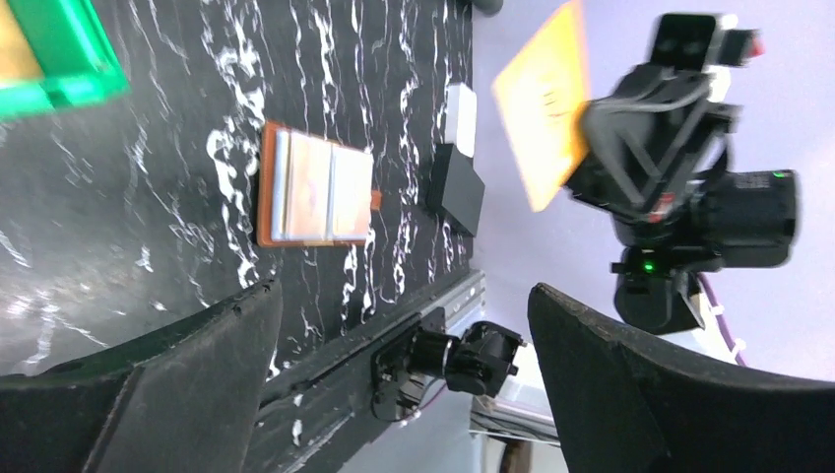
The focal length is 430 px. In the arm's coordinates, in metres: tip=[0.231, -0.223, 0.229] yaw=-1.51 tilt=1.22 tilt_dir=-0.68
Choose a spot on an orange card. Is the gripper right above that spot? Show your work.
Orange card: at (541, 86)
Spot straight below the gripper: (91, 251)
Gap right in the image ≈ 0.067 m
Gap up in the image ≈ 0.081 m
Image right, in the arm's axes = (cos(yaw), sin(yaw)) = (cos(-1.51), sin(-1.51)) = (0.061, -0.998)
Image up, in the arm's axes = (-sin(yaw), cos(yaw)) = (0.998, 0.061)
Move = gap right × image right + gap up × image up = 0.067 × (0.061, -0.998) + 0.081 × (0.998, 0.061) = (0.085, -0.062) m
New position = tip + move = (0.231, -0.223) + (0.085, -0.062) = (0.316, -0.285) m
Distance to move = √(0.085² + (-0.062)²) = 0.105 m
Lined up (within 0.02 m)? 0.105 ≥ 0.02, so no
